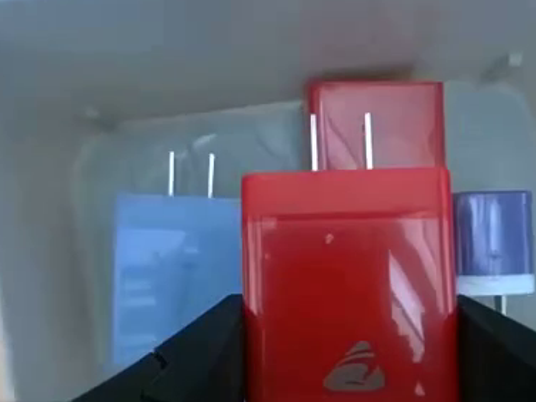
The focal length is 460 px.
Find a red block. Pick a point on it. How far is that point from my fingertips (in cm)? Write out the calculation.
Where the fingertips would meet: pixel (346, 317), depth ~ 10.9 cm
Red block: pixel (351, 304), depth ~ 9.1 cm
Ahead = object depth - fingertip depth = 9.1 - 10.9 = -1.8 cm
Right of the fingertips ~ -0.1 cm
Down from the fingertips ~ -0.6 cm
Total distance = sqrt(ahead**2 + right**2 + down**2) = sqrt((-1.8)**2 + (-0.1)**2 + (-0.6)**2) = 1.9 cm
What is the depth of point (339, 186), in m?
0.09
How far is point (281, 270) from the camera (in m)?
0.09
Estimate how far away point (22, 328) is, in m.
0.14
